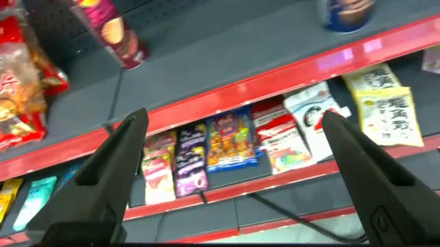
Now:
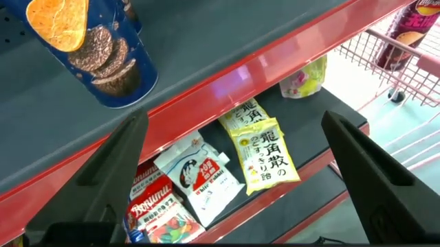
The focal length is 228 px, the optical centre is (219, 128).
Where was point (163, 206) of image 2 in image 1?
[285, 136]
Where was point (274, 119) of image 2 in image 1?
[407, 88]
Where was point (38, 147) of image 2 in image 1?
[284, 49]
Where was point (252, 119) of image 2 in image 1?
[382, 85]
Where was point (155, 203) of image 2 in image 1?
[279, 132]
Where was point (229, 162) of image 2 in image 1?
[351, 116]
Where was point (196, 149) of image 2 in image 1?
[321, 99]
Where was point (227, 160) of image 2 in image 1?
[349, 114]
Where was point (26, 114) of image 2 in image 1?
[264, 31]
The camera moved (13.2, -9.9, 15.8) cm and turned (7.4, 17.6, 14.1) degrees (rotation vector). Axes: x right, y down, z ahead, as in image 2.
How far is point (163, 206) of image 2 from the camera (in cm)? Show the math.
In image 1: (285, 136)
Lens distortion: small
With the camera's turn undone = (285, 136) rotated by (-7.4, -17.6, -14.1) degrees = (218, 157)
Shift in x = 218 - 163 = 55 px
Pixels from centre = 218 - 219 = -1 px
Depth = (focal length × move right - pixels from centre × move ahead) / shift = (228 × 13.2 - (-1) × 15.8) / 55 = (3009.6 - (-15.8)) / 55 = 3025.4 / 55 = 55.0 cm
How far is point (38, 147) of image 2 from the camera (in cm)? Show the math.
In image 1: (284, 49)
Lens distortion: small
With the camera's turn undone = (284, 49) rotated by (-7.4, -17.6, -14.1) degrees = (196, 78)
Shift in x = 196 - 38 = 158 px
Pixels from centre = 196 - 219 = -23 px
Depth = (focal length × move right - pixels from centre × move ahead) / shift = (228 × 13.2 - (-23) × 15.8) / 158 = (3009.6 - (-363.4)) / 158 = 3373 / 158 = 21.3 cm
